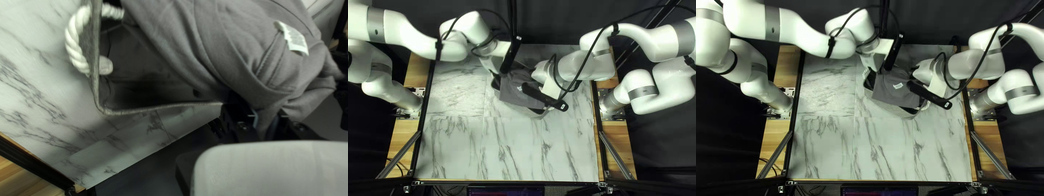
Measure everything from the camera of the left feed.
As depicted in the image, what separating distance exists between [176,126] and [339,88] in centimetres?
38.6

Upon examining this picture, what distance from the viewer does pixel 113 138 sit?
0.478 metres

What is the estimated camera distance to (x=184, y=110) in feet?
1.730

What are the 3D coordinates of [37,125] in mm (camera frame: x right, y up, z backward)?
(-257, -51, -373)

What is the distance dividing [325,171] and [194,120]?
503 mm

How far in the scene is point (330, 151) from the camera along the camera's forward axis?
75 millimetres

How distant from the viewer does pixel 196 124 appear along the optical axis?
0.584 meters

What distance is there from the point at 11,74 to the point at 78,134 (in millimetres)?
178

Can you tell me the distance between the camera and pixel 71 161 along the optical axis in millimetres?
464

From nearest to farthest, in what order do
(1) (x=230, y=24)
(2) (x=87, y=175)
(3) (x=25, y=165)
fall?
1. (1) (x=230, y=24)
2. (3) (x=25, y=165)
3. (2) (x=87, y=175)

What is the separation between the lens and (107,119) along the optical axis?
0.436 meters

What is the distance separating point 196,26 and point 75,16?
175 millimetres

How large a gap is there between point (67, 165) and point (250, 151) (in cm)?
49.7

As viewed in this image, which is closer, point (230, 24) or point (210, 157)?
point (210, 157)

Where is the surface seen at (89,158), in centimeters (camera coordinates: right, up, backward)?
(-19.9, -14.8, -48.1)

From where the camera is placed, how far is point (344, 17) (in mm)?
567

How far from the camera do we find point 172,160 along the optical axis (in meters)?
0.570

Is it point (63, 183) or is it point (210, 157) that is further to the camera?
point (63, 183)

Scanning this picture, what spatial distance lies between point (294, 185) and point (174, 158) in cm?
53.2

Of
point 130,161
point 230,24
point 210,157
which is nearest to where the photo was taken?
point 210,157

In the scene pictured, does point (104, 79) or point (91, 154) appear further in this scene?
point (91, 154)

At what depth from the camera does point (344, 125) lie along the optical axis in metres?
0.226

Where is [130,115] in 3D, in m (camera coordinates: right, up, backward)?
(-0.091, -0.038, -0.457)
